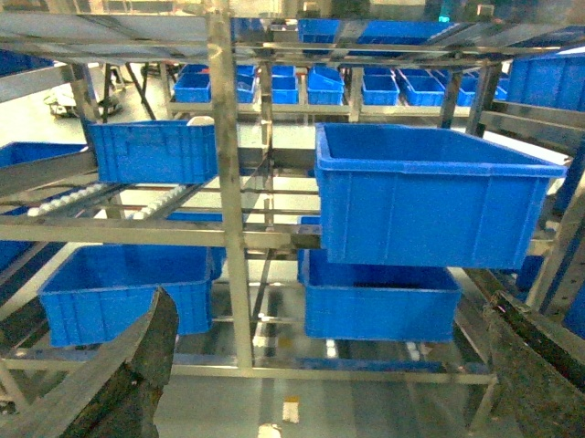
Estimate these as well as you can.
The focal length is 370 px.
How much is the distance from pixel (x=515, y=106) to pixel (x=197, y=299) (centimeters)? ~111.1 cm
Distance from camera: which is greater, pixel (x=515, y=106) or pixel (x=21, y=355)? pixel (x=515, y=106)
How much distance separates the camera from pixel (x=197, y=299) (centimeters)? ~99.6 cm
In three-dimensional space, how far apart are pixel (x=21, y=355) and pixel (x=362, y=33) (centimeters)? ~114.2 cm
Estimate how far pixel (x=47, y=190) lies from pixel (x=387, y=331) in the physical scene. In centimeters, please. ~110.9 cm
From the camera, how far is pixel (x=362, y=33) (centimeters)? ~70.3 cm
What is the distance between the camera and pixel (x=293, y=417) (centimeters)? ~111.7 cm
